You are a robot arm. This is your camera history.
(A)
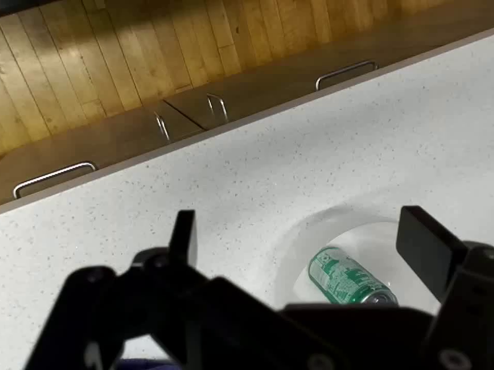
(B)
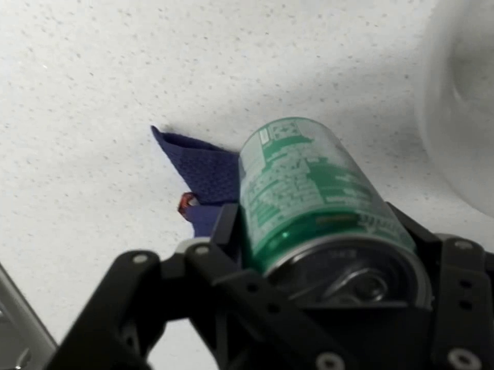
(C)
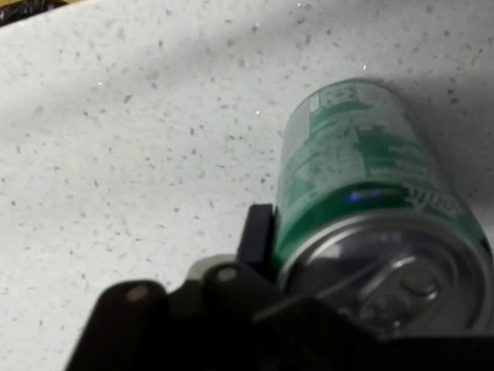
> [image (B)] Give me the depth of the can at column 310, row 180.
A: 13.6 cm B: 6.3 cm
A
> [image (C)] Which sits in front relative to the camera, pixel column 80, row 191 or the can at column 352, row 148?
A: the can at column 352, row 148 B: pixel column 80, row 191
A
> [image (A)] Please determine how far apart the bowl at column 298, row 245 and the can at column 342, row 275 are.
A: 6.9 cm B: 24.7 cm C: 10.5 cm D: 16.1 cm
A
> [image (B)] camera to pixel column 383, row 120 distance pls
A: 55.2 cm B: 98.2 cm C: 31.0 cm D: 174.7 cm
C
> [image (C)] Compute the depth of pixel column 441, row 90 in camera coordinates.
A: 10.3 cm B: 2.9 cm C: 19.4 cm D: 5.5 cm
C
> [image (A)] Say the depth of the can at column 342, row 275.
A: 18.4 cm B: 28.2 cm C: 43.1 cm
C
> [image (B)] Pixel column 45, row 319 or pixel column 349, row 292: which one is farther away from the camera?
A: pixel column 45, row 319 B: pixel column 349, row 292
A
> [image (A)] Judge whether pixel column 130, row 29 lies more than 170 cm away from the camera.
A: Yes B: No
B
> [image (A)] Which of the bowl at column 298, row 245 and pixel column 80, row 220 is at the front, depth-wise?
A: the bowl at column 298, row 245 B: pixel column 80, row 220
B
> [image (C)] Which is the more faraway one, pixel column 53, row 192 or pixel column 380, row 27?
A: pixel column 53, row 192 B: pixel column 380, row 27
A
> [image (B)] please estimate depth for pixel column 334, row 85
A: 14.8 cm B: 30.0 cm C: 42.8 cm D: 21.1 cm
B
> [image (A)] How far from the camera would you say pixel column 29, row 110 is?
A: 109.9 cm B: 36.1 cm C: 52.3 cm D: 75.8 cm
A
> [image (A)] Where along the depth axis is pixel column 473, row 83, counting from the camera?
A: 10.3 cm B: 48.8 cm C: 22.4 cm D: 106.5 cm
B
